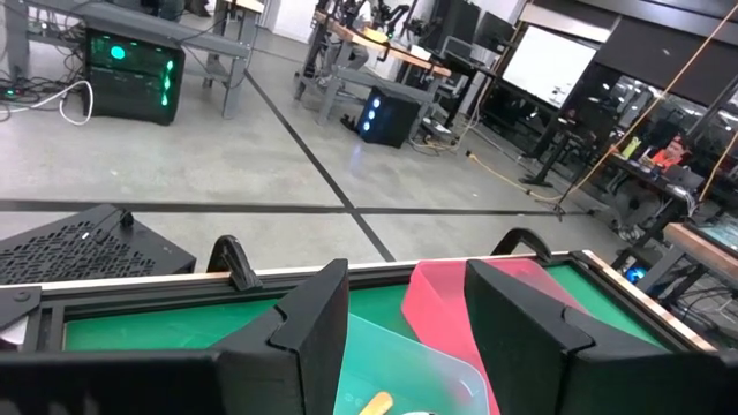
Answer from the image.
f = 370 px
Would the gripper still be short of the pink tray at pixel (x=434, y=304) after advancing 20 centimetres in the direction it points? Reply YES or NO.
YES

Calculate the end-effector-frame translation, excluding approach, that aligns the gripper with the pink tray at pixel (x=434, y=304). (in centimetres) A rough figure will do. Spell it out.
right six centimetres and down nineteen centimetres

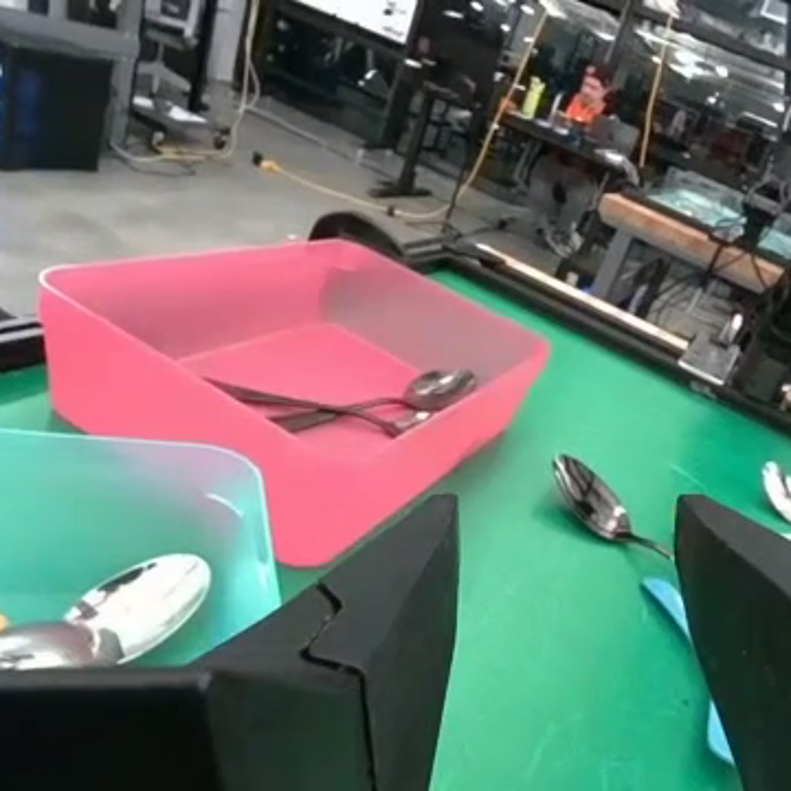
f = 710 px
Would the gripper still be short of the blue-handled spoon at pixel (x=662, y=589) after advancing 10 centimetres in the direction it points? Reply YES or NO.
YES

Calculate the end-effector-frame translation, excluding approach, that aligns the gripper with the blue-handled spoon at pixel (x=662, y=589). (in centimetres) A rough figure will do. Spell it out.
right eight centimetres and down eighteen centimetres

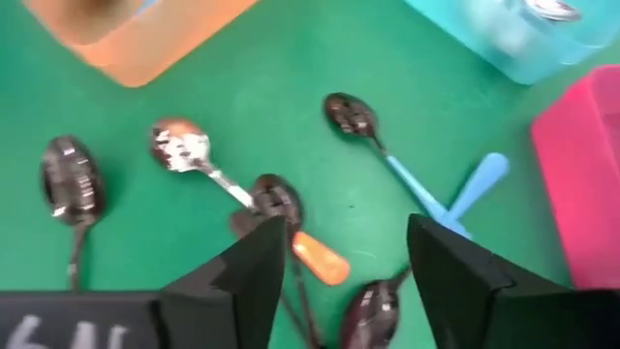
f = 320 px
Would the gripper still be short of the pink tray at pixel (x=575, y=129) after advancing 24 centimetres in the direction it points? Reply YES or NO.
NO

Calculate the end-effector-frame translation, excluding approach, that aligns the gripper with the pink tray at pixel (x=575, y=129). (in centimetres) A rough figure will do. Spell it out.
right twenty centimetres and up zero centimetres

